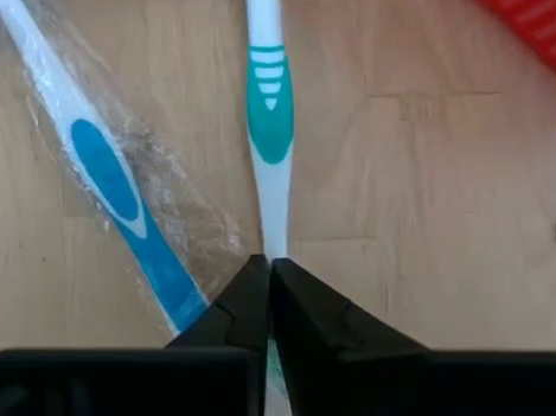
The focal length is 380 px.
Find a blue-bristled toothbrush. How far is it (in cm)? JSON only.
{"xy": [89, 142], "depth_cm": 11.1}
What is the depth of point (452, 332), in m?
0.11
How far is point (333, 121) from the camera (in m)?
0.12
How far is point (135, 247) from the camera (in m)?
0.11
